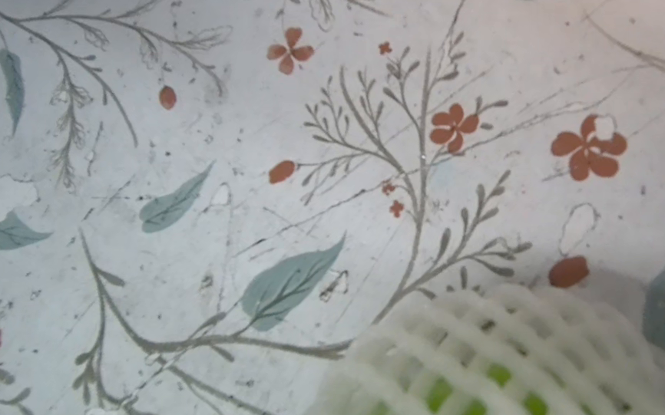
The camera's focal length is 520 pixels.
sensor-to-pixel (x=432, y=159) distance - 5.3in
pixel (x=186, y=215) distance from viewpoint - 6.5in
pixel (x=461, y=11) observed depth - 5.6in
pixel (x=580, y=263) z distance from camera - 4.3in
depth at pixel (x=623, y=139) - 4.4in
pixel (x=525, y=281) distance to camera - 4.5in
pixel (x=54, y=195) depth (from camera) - 7.5in
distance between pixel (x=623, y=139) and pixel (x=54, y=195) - 6.7in
